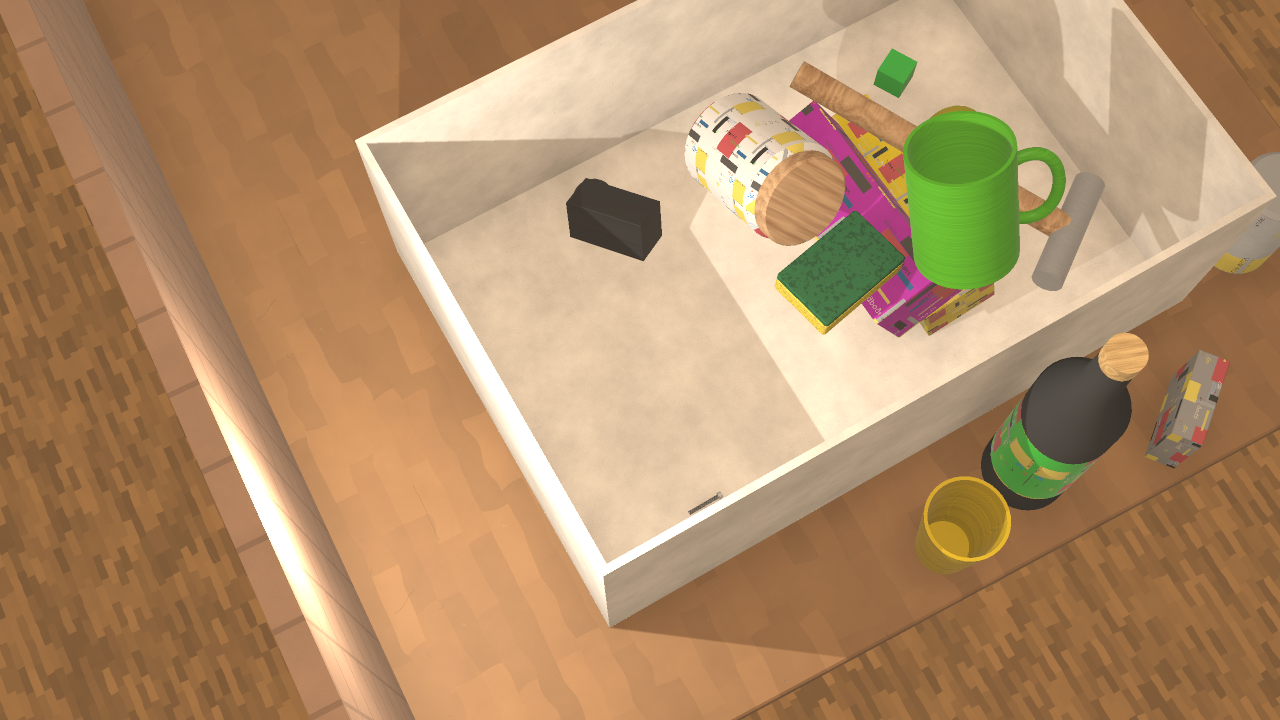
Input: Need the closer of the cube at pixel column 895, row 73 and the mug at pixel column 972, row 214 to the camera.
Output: The mug.
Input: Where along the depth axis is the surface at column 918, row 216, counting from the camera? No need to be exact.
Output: 1.2 meters.
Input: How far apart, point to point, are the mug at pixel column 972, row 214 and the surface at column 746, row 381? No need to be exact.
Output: 0.3 meters.
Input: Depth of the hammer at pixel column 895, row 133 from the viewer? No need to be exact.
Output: 1.3 meters.
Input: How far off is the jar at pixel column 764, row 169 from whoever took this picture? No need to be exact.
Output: 1.2 meters.
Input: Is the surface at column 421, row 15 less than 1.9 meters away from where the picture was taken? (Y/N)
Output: Y.
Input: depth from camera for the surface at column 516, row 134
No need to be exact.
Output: 1.3 meters.
